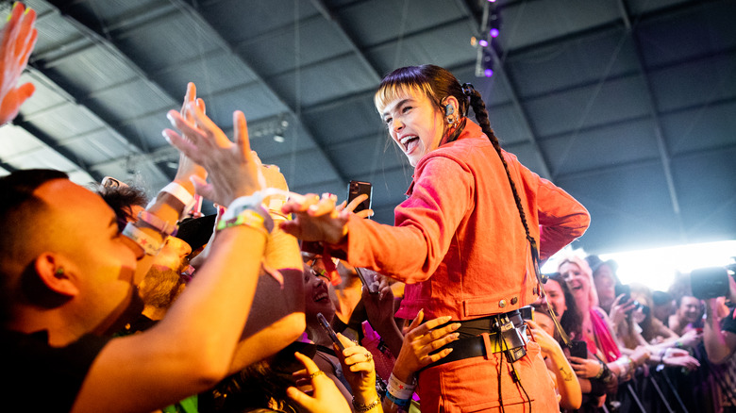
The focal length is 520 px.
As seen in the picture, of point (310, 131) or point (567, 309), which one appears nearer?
point (567, 309)

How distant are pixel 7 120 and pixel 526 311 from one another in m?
1.67

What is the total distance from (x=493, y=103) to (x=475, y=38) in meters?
1.98

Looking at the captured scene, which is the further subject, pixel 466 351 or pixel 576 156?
pixel 576 156

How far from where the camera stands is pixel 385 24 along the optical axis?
9859 mm

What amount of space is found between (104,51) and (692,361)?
37.2 ft

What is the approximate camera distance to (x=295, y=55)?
34.8 feet

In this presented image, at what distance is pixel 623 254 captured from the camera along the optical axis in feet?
39.9

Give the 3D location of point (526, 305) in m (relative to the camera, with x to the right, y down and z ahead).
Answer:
(0.55, 0.34, 1.80)

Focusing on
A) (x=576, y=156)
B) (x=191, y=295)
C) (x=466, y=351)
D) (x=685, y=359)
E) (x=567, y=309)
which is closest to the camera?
(x=191, y=295)

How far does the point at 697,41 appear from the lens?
9.52 meters

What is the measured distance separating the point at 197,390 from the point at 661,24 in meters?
10.8

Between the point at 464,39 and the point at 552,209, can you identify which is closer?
the point at 552,209

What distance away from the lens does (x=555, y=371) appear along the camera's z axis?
2.71 m

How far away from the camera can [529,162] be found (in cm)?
1199

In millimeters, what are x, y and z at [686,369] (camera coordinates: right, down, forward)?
(3327, 1701, 5449)

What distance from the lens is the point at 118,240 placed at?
4.13 feet

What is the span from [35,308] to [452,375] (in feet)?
3.64

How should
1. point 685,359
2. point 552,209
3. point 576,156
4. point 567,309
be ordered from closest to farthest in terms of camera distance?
point 552,209 < point 567,309 < point 685,359 < point 576,156

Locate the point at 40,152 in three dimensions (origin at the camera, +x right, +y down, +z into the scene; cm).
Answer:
(-823, -136, 1309)

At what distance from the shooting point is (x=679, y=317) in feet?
20.7

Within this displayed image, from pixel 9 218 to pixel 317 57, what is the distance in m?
9.93

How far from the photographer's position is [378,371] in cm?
296
